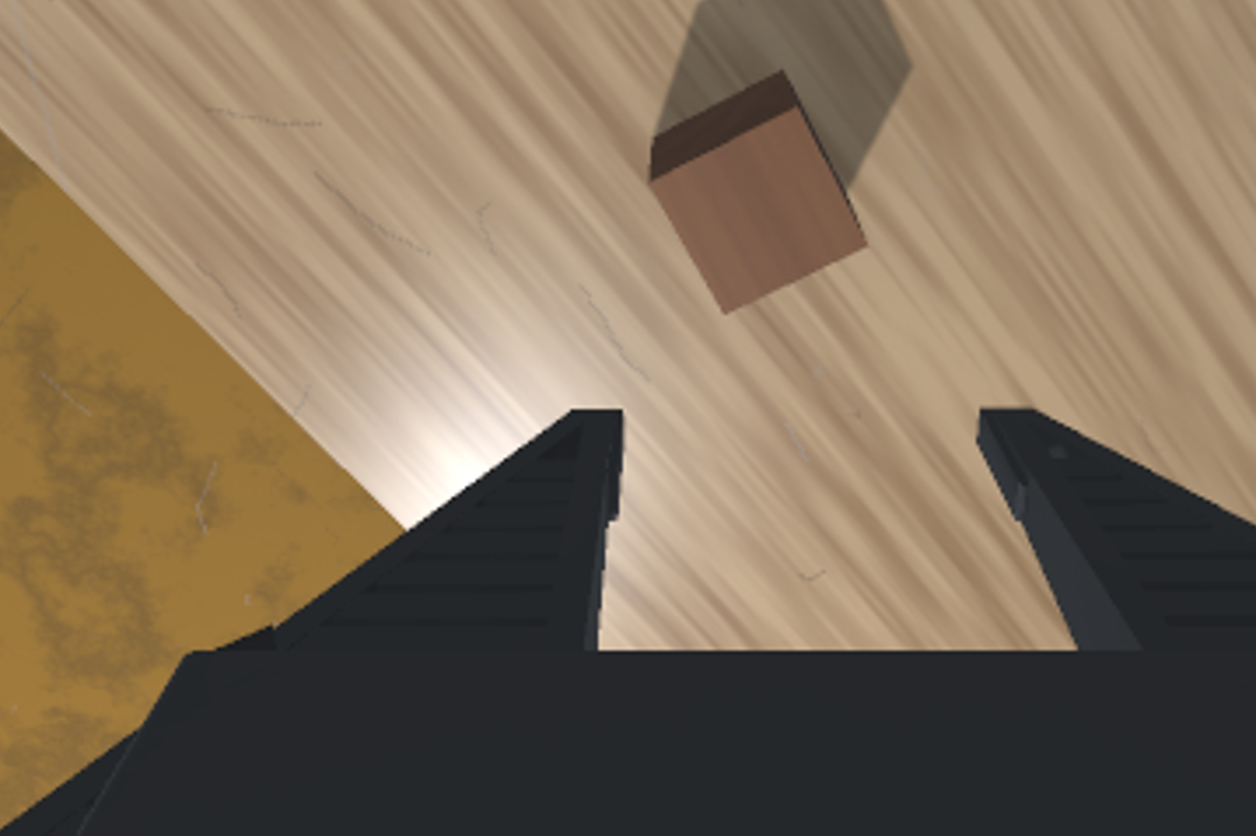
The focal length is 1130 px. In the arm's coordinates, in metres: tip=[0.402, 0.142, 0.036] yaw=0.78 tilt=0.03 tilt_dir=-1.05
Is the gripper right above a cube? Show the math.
Cube: at (753, 194)
Spot straight below the gripper: (758, 201)
Error right in the picture ≈ 0.000 m
Error up in the picture ≈ 0.001 m
Picture right, in the arm's axes = (cos(yaw), sin(yaw)) = (cos(0.78), sin(0.78)) = (0.711, 0.703)
Picture up, in the arm's axes = (-sin(yaw), cos(yaw)) = (-0.703, 0.711)
Move = error right × picture right + error up × picture up = 0.000 × (0.711, 0.703) + 0.001 × (-0.703, 0.711) = (-0.001, 0.001) m
Target = tip + move = (0.402, 0.142) + (-0.001, 0.001) = (0.401, 0.143) m
Length of the move = √((-0.001)² + 0.001²) = 0.001 m
Lined up (within 0.02 m)? 0.001 < 0.02, so yes
